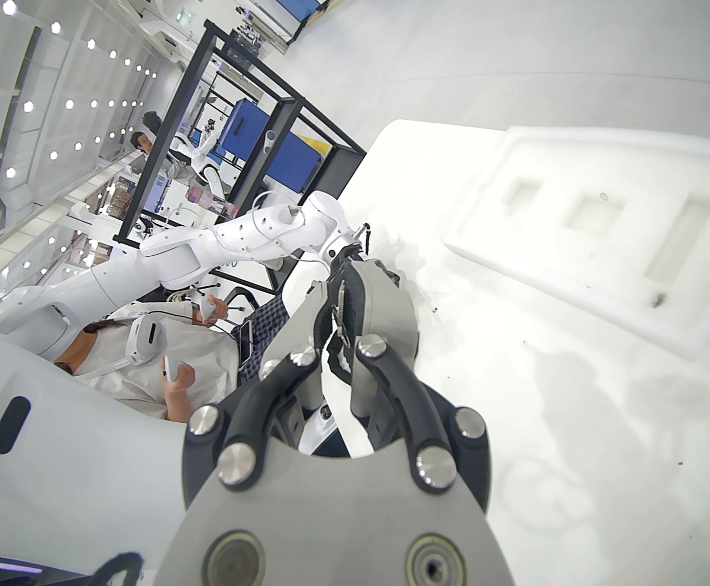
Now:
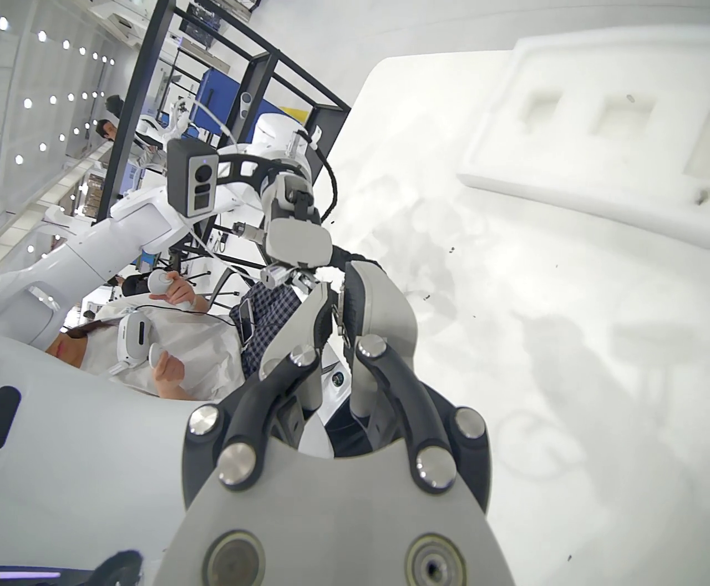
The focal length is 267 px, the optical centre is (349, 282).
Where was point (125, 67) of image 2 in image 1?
[166, 82]
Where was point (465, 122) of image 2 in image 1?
[459, 192]
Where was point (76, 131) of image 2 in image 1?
[112, 135]
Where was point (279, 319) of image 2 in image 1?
hidden
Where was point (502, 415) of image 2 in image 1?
hidden
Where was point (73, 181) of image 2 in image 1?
[102, 181]
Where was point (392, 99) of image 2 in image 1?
[399, 157]
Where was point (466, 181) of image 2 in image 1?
[452, 249]
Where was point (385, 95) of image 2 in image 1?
[394, 152]
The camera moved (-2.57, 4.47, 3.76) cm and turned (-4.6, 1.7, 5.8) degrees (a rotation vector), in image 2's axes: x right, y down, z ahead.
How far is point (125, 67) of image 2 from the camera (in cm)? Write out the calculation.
Match in image 1: (166, 82)
Lens distortion: too large to triangulate
Depth ≈ 471.6 cm
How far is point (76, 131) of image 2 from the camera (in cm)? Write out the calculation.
Match in image 1: (112, 135)
Lens distortion: too large to triangulate
Depth ≈ 471.5 cm
